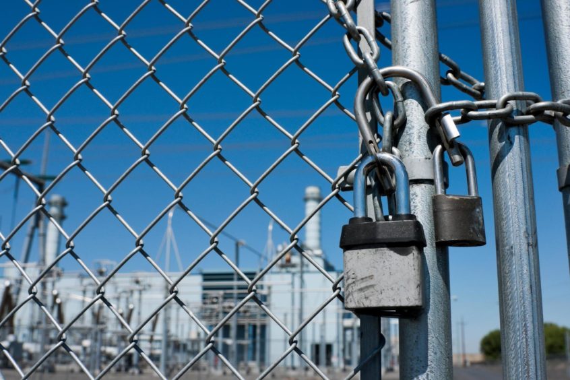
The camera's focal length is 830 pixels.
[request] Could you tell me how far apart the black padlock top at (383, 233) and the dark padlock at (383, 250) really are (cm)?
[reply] Roughly 1.0 centimeters
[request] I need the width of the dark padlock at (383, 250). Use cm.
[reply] Roughly 4.6 centimeters
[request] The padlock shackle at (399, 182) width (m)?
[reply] Roughly 0.033 meters
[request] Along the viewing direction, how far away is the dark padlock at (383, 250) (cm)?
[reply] Roughly 48.2 centimeters
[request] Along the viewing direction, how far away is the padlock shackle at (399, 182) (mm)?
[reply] Roughly 497 millimeters
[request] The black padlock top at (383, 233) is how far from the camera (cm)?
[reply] Roughly 48.3 centimeters
